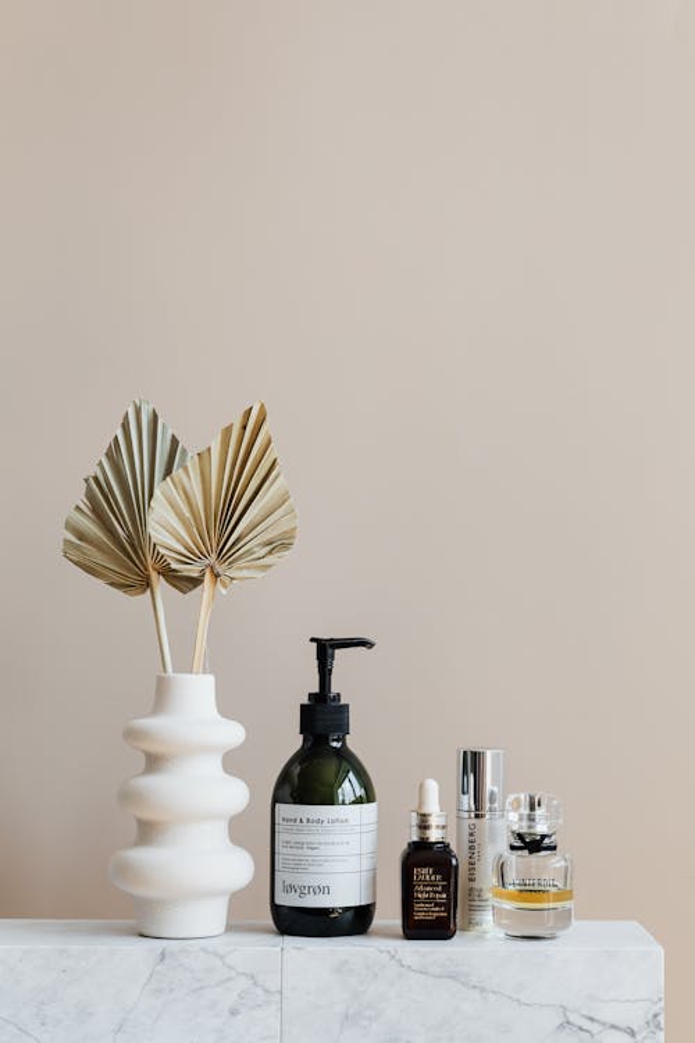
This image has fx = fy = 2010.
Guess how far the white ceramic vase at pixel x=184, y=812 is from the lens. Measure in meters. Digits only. 1.266
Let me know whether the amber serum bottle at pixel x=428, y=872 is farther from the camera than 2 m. nope
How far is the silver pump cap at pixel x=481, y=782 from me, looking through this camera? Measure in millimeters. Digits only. 1319
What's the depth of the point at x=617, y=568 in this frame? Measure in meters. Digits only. 1.453
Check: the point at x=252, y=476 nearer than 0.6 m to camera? nope
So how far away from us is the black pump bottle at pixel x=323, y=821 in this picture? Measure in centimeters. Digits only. 127.8
